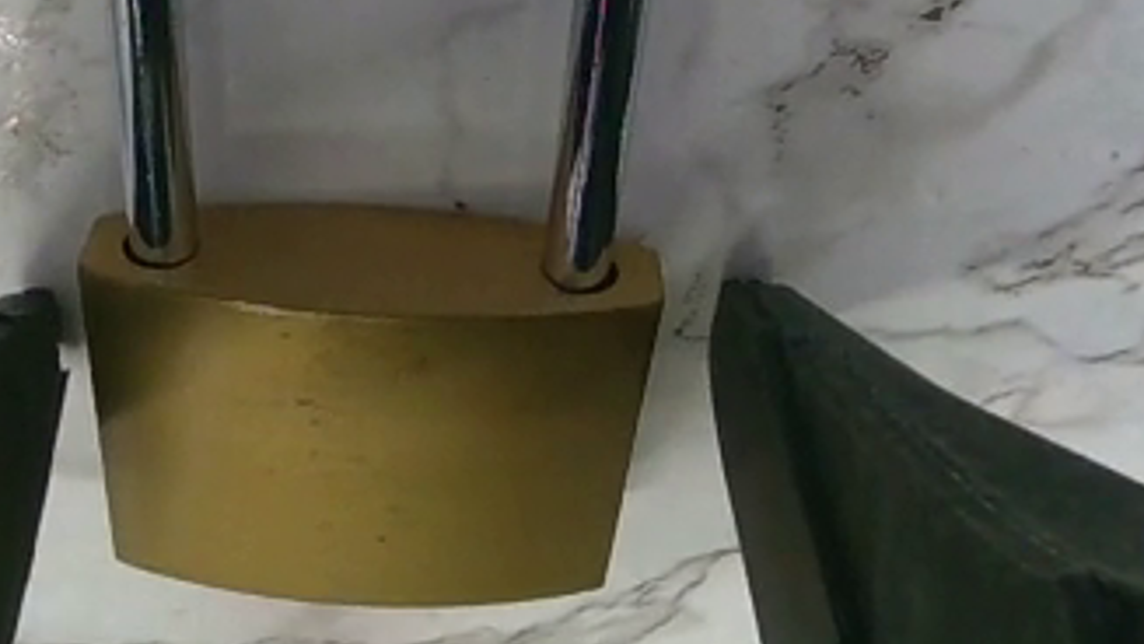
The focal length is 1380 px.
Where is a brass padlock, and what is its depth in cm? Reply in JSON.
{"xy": [365, 404], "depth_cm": 13.4}
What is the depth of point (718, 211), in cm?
14.2
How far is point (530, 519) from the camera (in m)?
0.15
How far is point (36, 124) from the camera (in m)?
0.14
